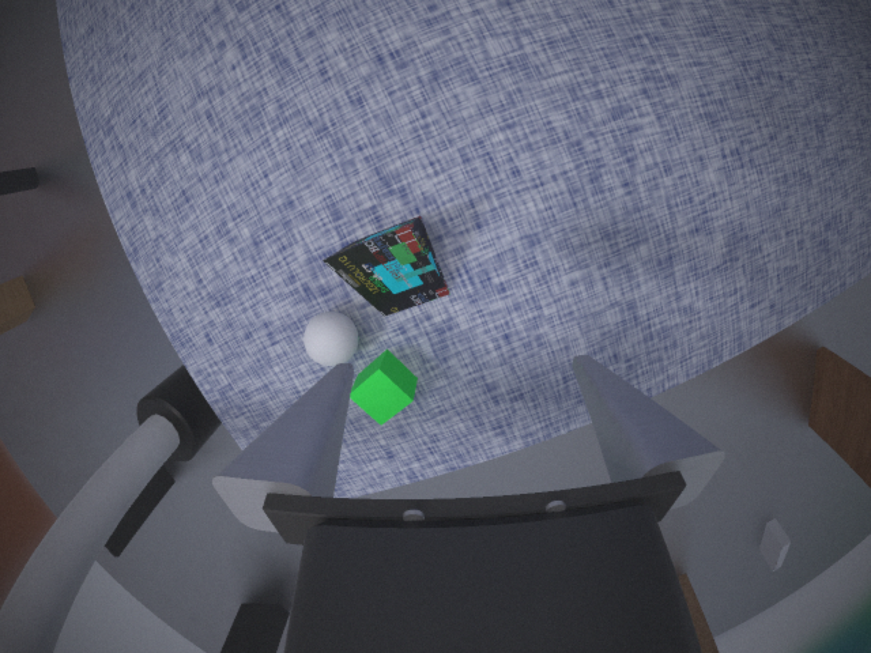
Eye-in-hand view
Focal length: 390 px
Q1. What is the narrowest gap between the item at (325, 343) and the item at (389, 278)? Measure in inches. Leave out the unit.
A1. 0.8

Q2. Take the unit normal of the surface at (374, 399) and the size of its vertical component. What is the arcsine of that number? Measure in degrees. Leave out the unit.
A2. 90

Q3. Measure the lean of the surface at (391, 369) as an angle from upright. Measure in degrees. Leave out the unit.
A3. 1

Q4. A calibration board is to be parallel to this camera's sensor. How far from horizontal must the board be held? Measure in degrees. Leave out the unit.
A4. 21

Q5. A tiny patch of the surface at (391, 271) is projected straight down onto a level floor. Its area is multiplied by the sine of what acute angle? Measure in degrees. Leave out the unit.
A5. 42

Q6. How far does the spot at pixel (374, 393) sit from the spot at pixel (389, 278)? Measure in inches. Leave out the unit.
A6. 3.6

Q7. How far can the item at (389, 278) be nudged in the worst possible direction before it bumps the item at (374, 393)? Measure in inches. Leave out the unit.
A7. 1.1

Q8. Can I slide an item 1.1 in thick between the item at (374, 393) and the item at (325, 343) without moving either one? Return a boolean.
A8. false

